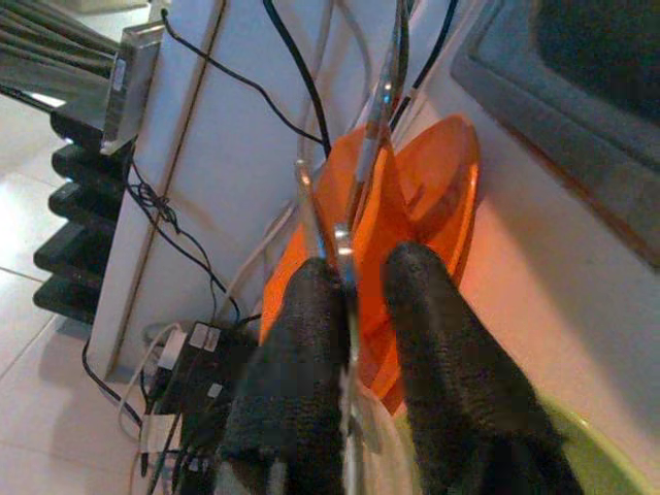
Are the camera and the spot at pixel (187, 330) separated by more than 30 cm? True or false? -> true
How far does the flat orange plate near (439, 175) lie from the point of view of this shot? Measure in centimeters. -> ~27.3 cm
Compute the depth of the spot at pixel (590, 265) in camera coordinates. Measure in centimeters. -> ~15.0 cm
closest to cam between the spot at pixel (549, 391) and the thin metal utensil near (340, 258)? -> the thin metal utensil near (340, 258)
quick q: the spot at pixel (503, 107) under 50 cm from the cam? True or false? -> true
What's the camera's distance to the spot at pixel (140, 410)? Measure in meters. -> ~0.633 m
